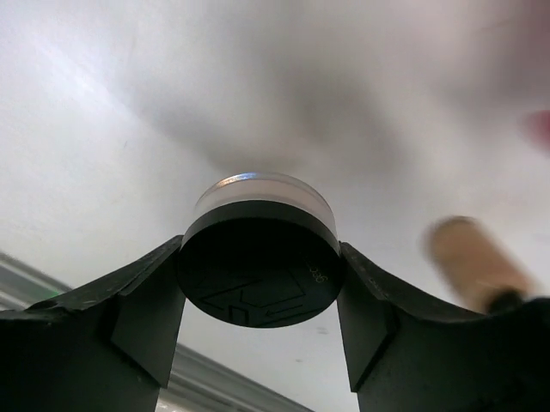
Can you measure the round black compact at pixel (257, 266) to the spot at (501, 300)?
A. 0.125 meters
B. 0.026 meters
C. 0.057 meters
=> A
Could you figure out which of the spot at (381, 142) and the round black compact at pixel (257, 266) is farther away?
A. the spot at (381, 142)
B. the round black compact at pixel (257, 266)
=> A
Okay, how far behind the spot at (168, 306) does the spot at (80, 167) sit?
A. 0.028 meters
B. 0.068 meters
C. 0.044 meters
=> B
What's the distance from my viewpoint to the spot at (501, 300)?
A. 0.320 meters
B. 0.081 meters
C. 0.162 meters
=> C
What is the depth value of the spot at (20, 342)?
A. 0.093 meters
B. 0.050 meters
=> B
